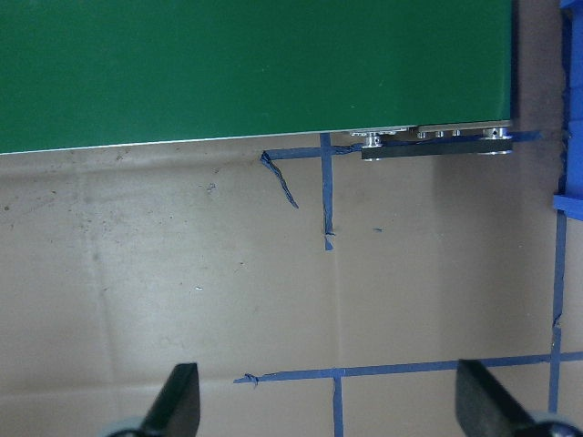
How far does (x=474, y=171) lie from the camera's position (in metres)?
0.425

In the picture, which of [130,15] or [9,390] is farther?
[9,390]

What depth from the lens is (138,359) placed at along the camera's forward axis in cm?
46.1

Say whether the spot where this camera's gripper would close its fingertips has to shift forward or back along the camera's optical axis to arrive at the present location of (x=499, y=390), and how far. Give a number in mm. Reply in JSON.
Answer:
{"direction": "back", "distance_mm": 38}

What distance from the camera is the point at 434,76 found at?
344 millimetres

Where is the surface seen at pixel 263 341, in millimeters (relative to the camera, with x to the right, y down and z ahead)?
(-32, 133, 457)

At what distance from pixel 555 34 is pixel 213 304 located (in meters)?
0.432

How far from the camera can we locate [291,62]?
34.3 centimetres

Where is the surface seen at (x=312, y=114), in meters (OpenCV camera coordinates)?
(0.016, -0.086, 0.348)

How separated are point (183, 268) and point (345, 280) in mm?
171

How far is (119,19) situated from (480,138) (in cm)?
30.9

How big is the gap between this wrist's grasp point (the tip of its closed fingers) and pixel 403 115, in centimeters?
24.8

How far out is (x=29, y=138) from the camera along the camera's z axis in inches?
13.89

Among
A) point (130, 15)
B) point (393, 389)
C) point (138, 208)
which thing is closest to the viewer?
point (130, 15)

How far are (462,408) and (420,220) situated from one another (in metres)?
0.309

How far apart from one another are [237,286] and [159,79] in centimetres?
21.7

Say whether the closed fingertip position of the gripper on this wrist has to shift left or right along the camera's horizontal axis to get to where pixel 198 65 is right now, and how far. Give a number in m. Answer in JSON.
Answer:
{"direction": "left", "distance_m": 0.089}

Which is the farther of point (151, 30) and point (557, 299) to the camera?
point (557, 299)

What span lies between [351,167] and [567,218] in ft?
0.749

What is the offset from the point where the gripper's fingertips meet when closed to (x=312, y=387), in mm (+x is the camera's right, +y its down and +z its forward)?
(10, 128, 305)

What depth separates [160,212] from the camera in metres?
0.434

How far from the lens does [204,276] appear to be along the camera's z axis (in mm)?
445

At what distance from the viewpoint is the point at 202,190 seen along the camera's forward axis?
0.430 meters

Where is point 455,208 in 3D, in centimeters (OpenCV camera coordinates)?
(16.4, -1.1, 43.2)

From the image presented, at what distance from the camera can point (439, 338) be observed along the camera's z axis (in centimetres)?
45.5

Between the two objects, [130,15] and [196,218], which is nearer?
[130,15]

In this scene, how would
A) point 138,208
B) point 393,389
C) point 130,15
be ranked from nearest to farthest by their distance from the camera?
point 130,15
point 138,208
point 393,389
